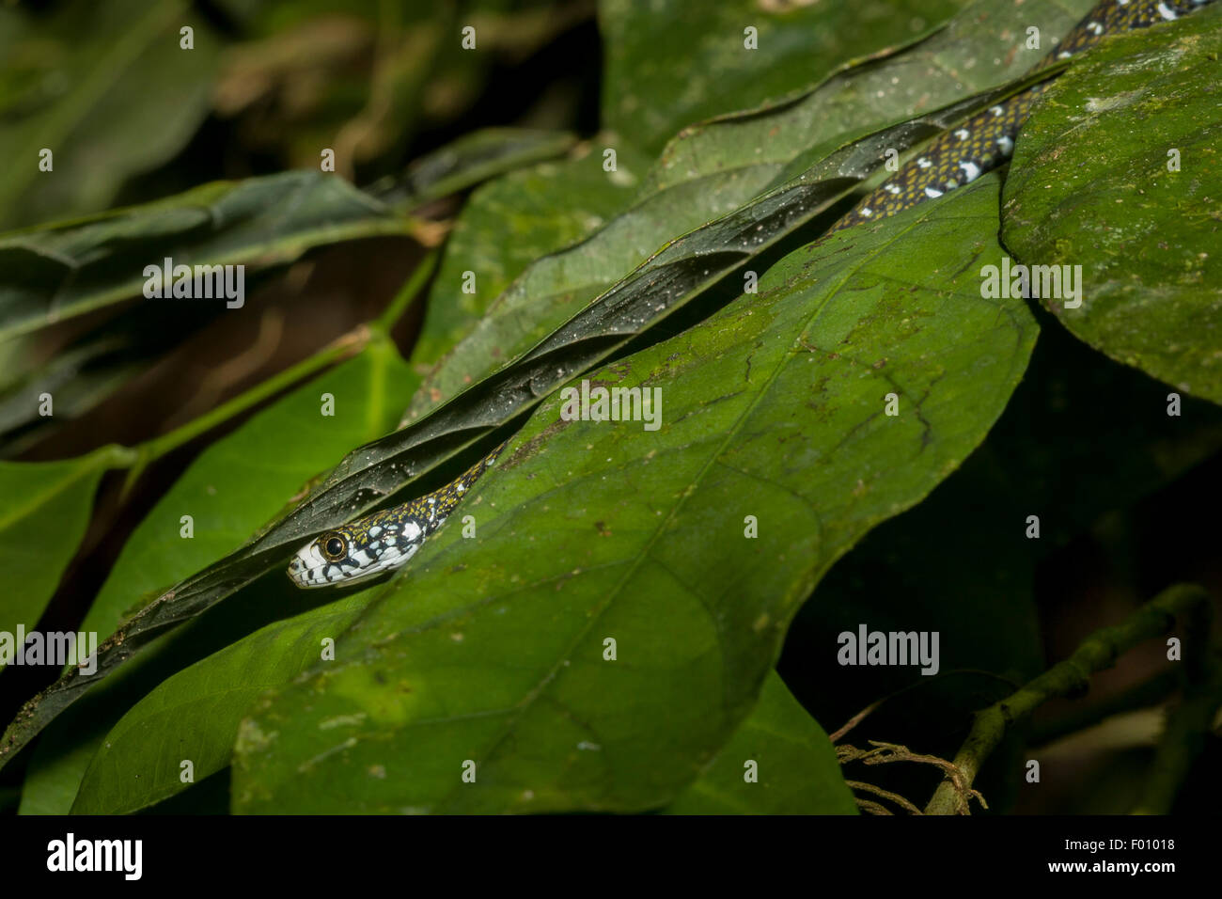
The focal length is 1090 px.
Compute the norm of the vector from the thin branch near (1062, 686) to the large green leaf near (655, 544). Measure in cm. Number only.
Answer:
11.8
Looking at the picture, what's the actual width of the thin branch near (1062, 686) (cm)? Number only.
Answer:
0.7
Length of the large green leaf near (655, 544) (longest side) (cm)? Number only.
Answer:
16.8
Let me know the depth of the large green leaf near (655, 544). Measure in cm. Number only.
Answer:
19.8
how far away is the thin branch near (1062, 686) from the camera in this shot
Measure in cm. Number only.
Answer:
25.4
